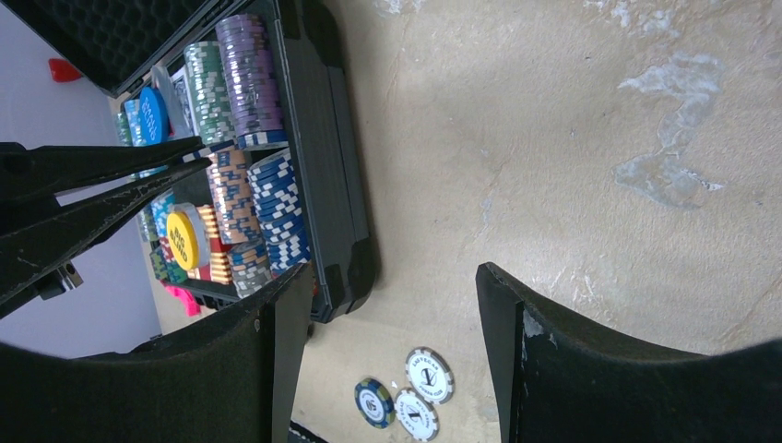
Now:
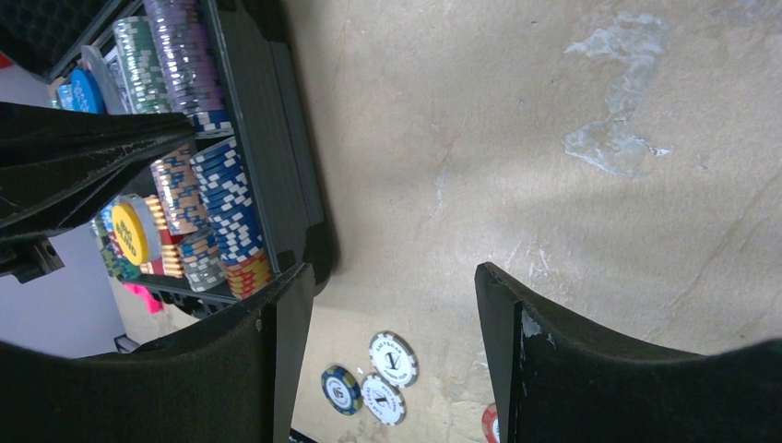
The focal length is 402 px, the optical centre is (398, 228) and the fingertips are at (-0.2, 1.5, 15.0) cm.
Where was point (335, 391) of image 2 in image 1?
[368, 403]
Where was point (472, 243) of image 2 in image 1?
[516, 265]
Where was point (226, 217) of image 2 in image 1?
[277, 225]
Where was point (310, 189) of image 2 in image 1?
[357, 205]
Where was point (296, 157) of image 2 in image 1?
[345, 174]
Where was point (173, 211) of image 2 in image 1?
[226, 222]
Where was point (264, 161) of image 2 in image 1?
[316, 178]
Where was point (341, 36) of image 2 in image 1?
[395, 63]
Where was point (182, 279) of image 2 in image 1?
[228, 285]
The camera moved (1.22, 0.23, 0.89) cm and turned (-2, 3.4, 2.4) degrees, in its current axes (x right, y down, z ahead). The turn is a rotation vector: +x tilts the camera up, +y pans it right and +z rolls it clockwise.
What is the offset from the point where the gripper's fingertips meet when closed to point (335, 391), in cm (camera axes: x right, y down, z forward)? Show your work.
In image 1: (368, 403)
Lens distortion: small
Corrected for the turn = (368, 403) rotated by (2, -3.4, -2.4) degrees = (352, 389)
Parallax in x = 352 - 335 = 17 px
Pixels from centre = 352 - 398 = -46 px
Depth = (focal length * move right - pixels from centre * move ahead) / parallax = (402 * 1.22 - (-46) * 0.89) / 17 = (490.44 - (-40.94)) / 17 = 531.38 / 17 = 31.3 cm
Right of the camera = (x - centre x) * depth / focal length = (335 - 398) * 31.3 / 402 = -4.9 cm
Down from the camera = (y - centre y) * depth / focal length = (391 - 228) * 31.3 / 402 = 12.7 cm
Offset = (right, down, depth) - fingertips = (-4.9, 12.7, 31.3) - (-0.2, 1.5, 15.0) = (-4.7, 11.2, 16.3) cm
Is that point where the fingertips would close? no
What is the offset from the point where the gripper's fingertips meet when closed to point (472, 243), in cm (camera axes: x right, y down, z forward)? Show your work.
In image 1: (516, 265)
Lens distortion: small
Corrected for the turn = (516, 265) rotated by (2, -3.4, -2.4) degrees = (491, 246)
Parallax in x = 491 - 472 = 19 px
Pixels from centre = 491 - 398 = 93 px
Depth = (focal length * move right - pixels from centre * move ahead) / parallax = (402 * 1.22 - 93 * 0.89) / 19 = (490.44 - 82.77) / 19 = 407.67 / 19 = 21.5 cm
Right of the camera = (x - centre x) * depth / focal length = (472 - 398) * 21.5 / 402 = 4.0 cm
Down from the camera = (y - centre y) * depth / focal length = (243 - 228) * 21.5 / 402 = 0.8 cm
Offset = (right, down, depth) - fingertips = (4.0, 0.8, 21.5) - (-0.2, 1.5, 15.0) = (4.2, -0.7, 6.5) cm
Is that point where the fingertips would close? no
